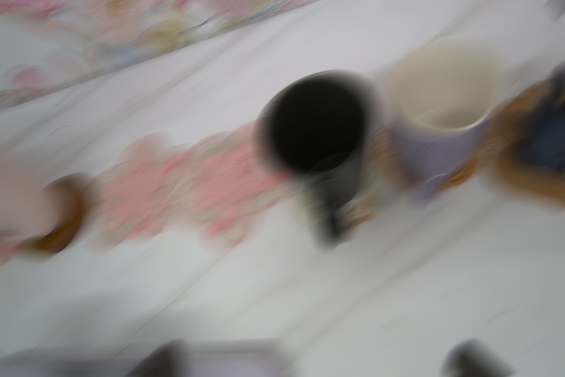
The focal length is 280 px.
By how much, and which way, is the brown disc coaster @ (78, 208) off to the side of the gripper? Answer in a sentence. Seen from the wrist camera, the brown disc coaster @ (78, 208) is offset from the fingertips by 32.0 cm to the left.
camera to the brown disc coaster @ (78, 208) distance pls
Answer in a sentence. The brown disc coaster @ (78, 208) is at a depth of 38.1 cm.
